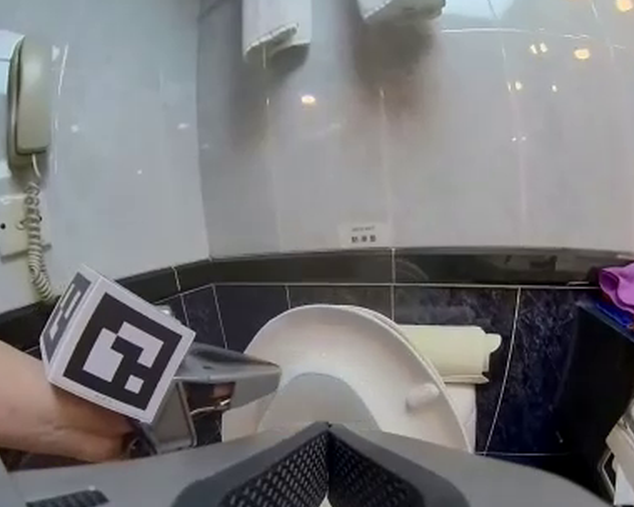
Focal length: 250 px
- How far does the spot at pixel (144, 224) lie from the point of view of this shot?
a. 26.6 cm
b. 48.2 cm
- b.
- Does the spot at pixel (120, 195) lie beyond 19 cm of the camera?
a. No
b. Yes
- b.
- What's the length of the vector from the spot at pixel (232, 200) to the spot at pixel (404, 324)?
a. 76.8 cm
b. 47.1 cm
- b.
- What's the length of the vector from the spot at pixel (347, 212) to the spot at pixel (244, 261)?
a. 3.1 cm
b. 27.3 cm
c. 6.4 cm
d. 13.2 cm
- b.
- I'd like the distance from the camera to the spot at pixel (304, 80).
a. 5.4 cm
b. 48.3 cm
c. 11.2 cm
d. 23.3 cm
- b.
